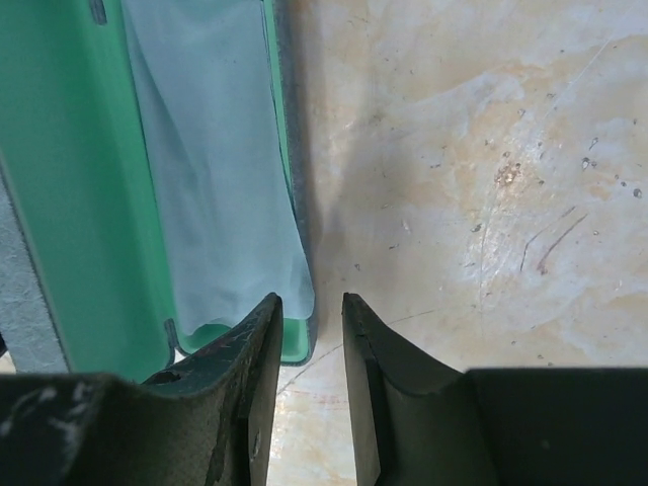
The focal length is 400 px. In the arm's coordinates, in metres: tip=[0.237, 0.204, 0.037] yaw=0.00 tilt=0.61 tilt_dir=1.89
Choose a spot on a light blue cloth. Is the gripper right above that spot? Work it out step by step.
Light blue cloth: pixel (198, 51)
Spot straight below the gripper: (328, 274)
Gap right in the picture ≈ -0.047 m
Gap up in the picture ≈ 0.089 m
Picture right, in the arm's axes = (cos(yaw), sin(yaw)) = (cos(0.00), sin(0.00)) = (1.000, 0.000)
Picture up, in the arm's axes = (-sin(yaw), cos(yaw)) = (0.000, 1.000)
Move = gap right * picture right + gap up * picture up = -0.047 * (1.000, 0.000) + 0.089 * (0.000, 1.000) = (-0.047, 0.089) m
Goal = tip + move = (0.237, 0.204) + (-0.047, 0.089) = (0.190, 0.293) m
Length of the move = sqrt((-0.047)^2 + 0.089^2) = 0.101 m
Lined up (within 0.02 m)? 0.101 >= 0.02, so no
